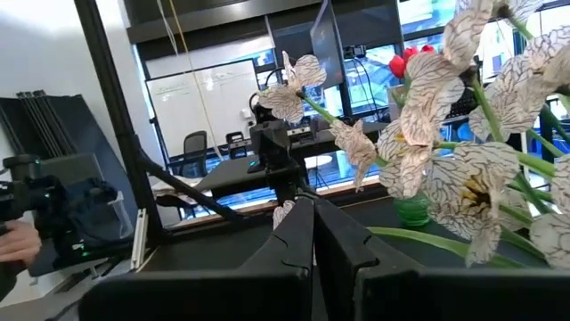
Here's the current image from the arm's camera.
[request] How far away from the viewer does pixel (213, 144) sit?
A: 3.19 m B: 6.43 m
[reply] A
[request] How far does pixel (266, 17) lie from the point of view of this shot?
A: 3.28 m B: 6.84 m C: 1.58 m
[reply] A
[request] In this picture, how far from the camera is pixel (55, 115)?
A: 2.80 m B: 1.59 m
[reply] A
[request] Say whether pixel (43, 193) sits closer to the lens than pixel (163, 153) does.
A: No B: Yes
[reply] B
